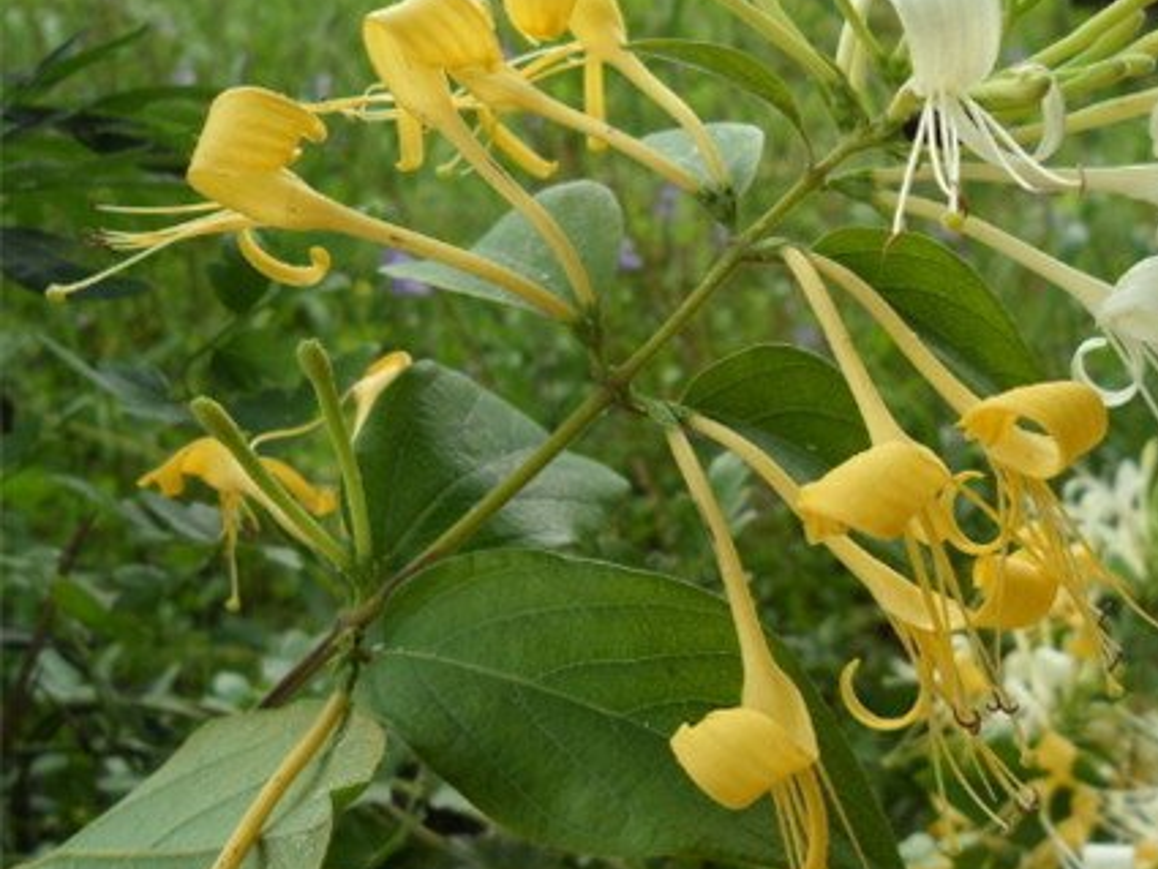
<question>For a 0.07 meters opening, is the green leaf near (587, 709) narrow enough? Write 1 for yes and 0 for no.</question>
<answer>1</answer>
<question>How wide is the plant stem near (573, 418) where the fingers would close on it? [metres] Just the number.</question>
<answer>0.002</answer>
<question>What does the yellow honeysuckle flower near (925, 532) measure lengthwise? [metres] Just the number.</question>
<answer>0.057</answer>
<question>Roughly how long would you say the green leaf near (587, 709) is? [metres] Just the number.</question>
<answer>0.056</answer>
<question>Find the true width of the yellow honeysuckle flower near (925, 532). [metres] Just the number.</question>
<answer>0.014</answer>
